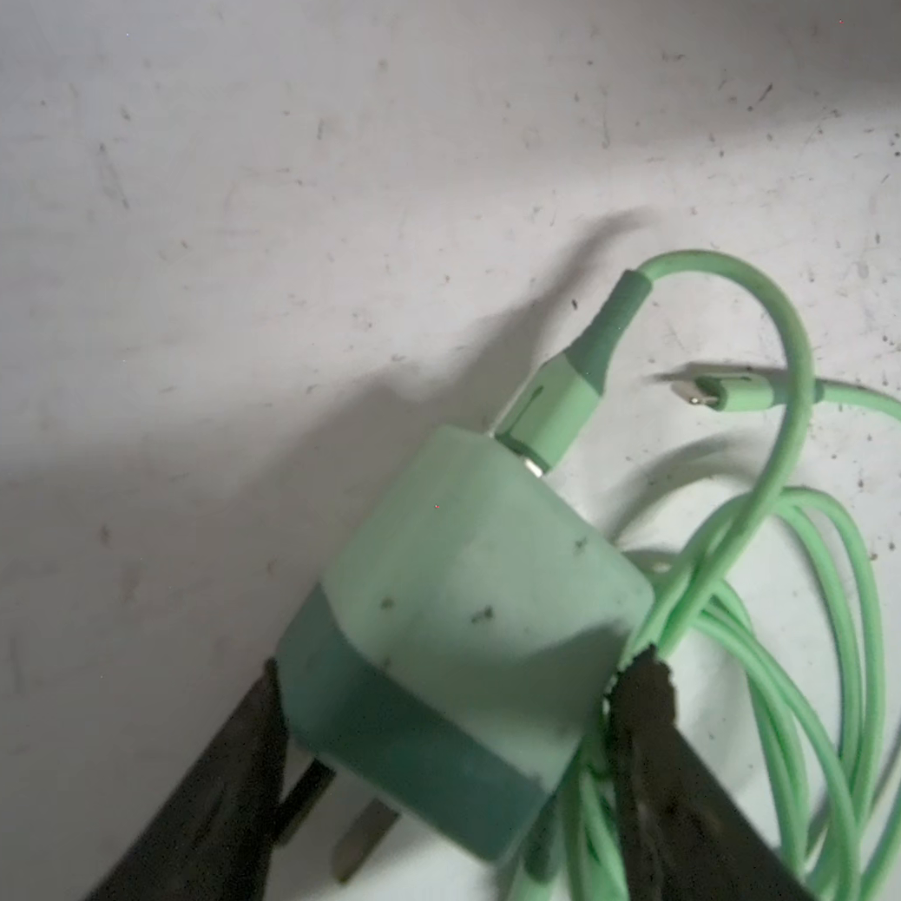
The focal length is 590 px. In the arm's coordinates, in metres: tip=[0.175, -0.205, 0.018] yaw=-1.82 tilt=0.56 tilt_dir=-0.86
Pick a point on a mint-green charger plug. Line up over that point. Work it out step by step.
Mint-green charger plug: pixel (479, 582)
Going straight down, the gripper lands at: (438, 707)
Offset right in the picture ≈ -0.001 m
Offset up in the picture ≈ 0.024 m
Picture right, in the arm's axes = (cos(yaw), sin(yaw)) = (cos(-1.82), sin(-1.82)) = (-0.247, -0.969)
Picture up, in the arm's axes = (-sin(yaw), cos(yaw)) = (0.969, -0.247)
Move = offset right * picture right + offset up * picture up = -0.001 * (-0.247, -0.969) + 0.024 * (0.969, -0.247) = (0.024, -0.005) m
Goal = tip + move = (0.175, -0.205) + (0.024, -0.005) = (0.199, -0.210) m
Length of the move = sqrt(0.024^2 + (-0.005)^2) = 0.025 m
Lined up already (within 0.02 m)? 0.025 >= 0.02, so no
